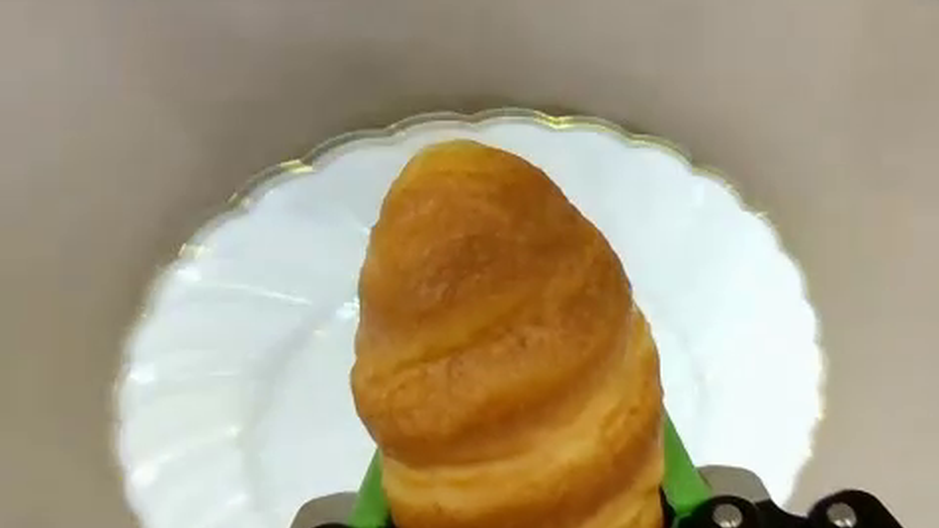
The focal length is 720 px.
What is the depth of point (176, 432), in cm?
19.0
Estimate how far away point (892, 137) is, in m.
0.196
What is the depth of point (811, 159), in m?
0.195
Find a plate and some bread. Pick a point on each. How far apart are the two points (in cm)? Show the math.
Plate: pixel (240, 430), depth ≈ 19.5 cm
Bread: pixel (507, 394), depth ≈ 9.6 cm
Gap in the image plane ≈ 7.9 cm
Depth gap = 19.5 - 9.6 = 9.9 cm
Total distance = √(gap in the image plane² + depth gap²) = √(7.9² + 9.9²) = 12.7 cm
